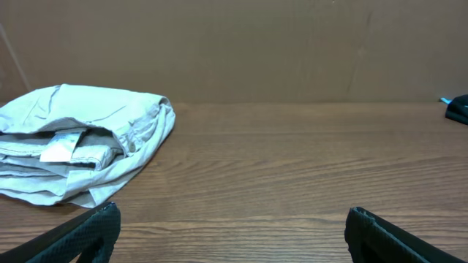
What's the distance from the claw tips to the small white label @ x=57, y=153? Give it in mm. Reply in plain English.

From the end effector fingertips to the small white label @ x=57, y=153 it is 344 mm.

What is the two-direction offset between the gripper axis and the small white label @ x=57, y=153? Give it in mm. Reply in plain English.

The alignment correction needed for the small white label @ x=57, y=153 in the gripper's own frame is 250 mm to the left and 100 mm down.

